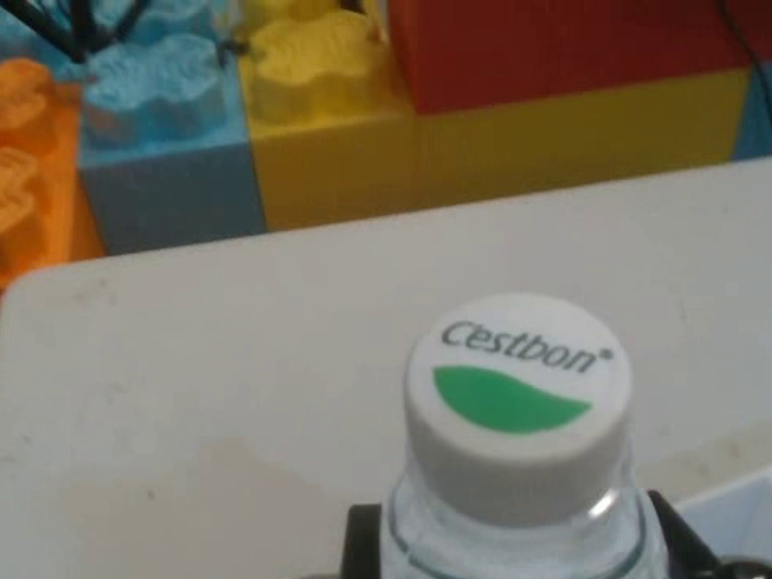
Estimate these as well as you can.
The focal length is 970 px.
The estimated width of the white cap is 3 cm.
